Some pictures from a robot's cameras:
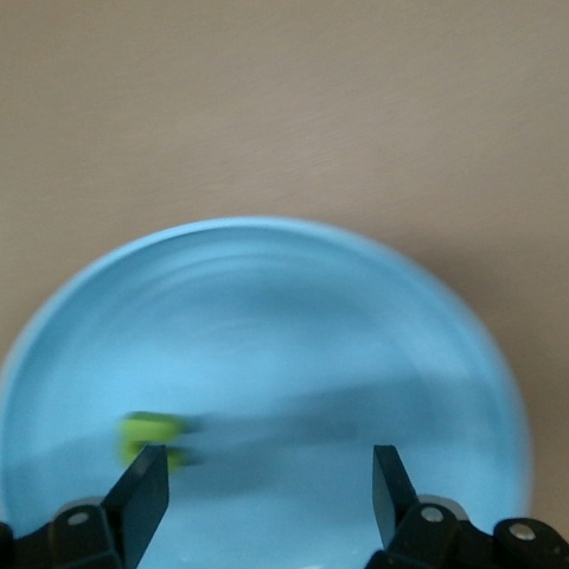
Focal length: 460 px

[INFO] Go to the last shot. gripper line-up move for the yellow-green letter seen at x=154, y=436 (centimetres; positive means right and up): -4.7, 0.2
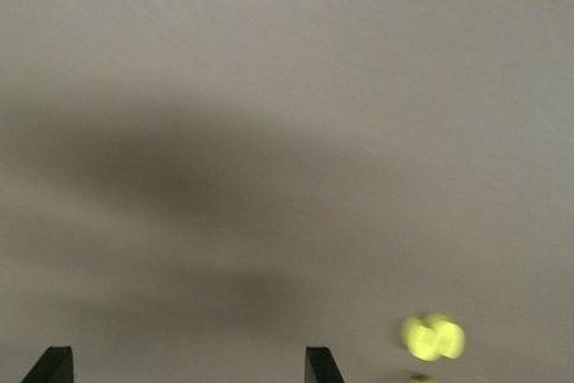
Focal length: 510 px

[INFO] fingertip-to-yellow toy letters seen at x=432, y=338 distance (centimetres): 13.6
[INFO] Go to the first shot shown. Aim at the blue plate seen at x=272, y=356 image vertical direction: up
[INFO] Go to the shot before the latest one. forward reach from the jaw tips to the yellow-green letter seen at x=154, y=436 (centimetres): 1.8
